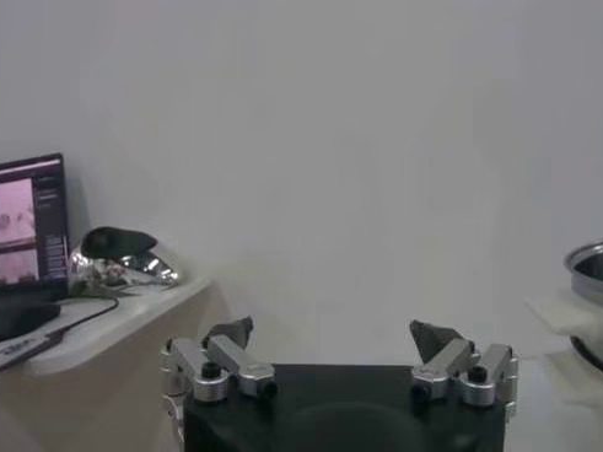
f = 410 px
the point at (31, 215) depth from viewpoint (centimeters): 77.3
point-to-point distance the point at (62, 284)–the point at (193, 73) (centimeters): 45.2
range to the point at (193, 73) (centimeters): 72.9
